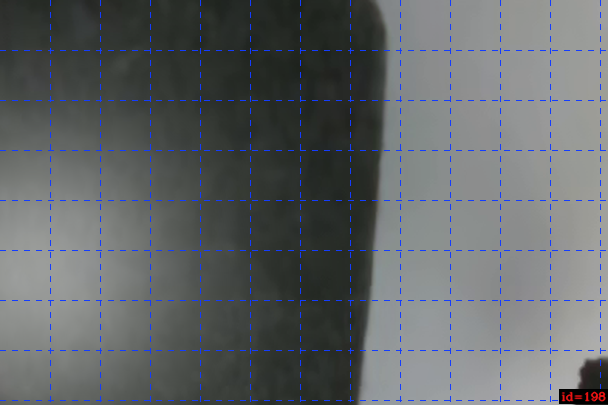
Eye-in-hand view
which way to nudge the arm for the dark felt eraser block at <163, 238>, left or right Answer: left
